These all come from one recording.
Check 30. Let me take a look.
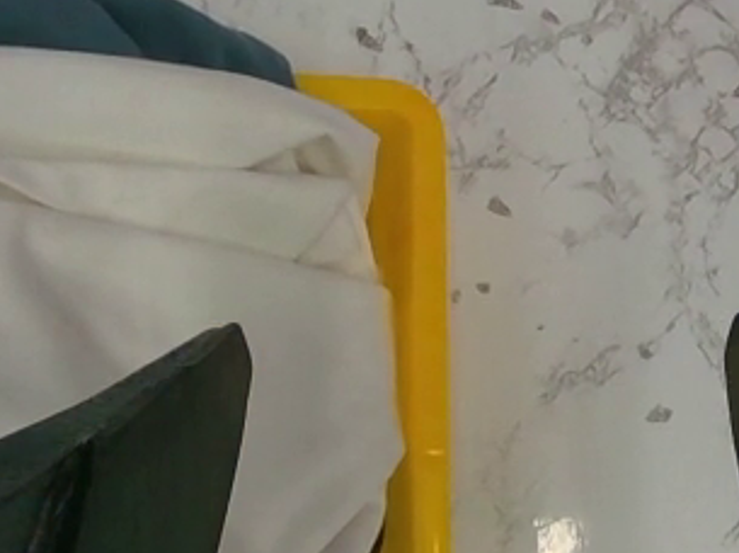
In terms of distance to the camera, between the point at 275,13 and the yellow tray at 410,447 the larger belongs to the point at 275,13.
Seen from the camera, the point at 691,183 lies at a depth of 391 mm.
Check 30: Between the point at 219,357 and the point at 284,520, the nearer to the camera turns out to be the point at 219,357.
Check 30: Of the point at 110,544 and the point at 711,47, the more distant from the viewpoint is the point at 711,47.
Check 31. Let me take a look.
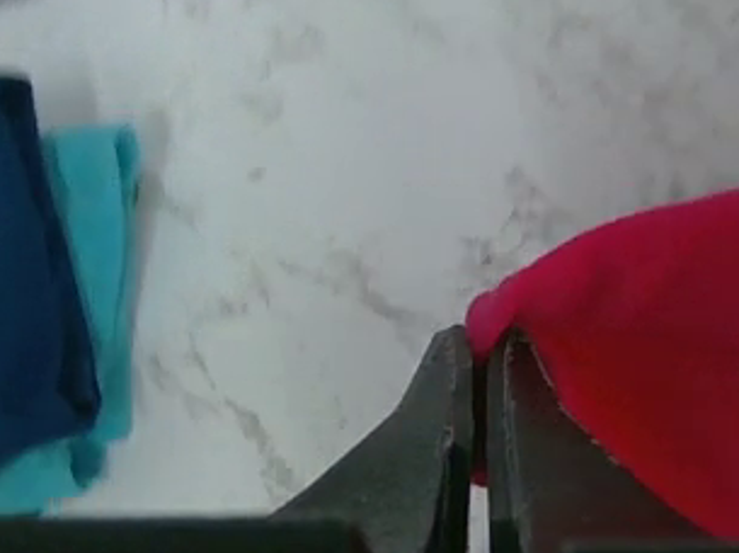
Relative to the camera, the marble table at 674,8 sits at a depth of 540 mm.
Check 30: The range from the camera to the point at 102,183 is 266 mm.
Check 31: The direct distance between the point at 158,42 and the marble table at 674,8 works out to 318 mm.
